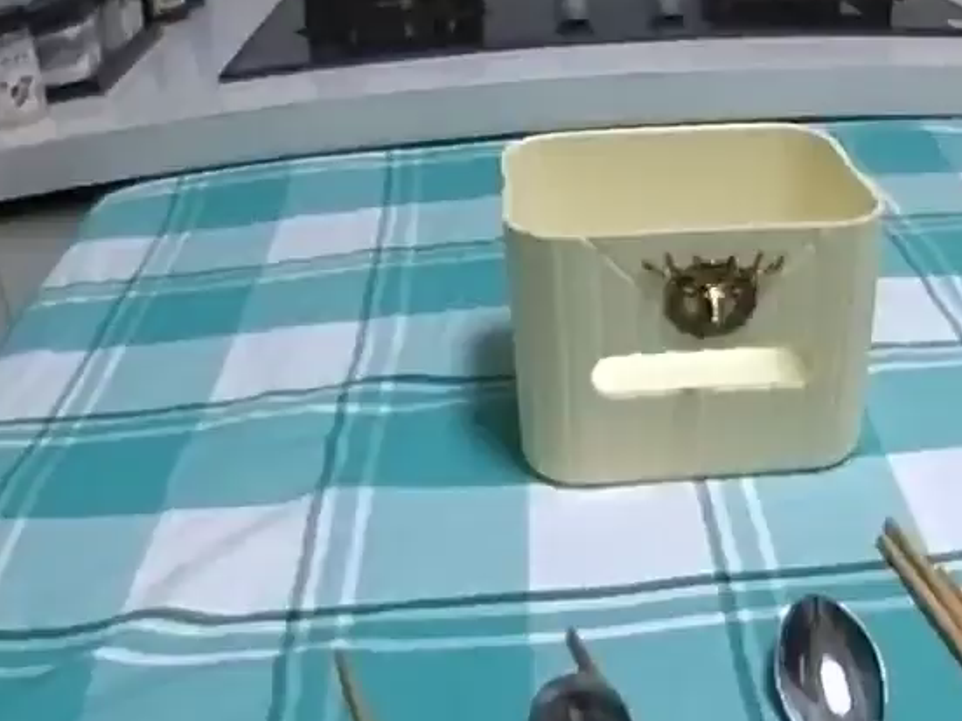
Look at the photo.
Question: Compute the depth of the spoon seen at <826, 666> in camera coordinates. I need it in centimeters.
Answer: 36.3 cm

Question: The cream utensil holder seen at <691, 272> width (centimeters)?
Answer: 15.7 cm

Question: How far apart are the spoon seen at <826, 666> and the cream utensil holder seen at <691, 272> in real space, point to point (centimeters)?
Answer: 16.5 cm

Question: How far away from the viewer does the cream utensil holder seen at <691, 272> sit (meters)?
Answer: 0.425 m

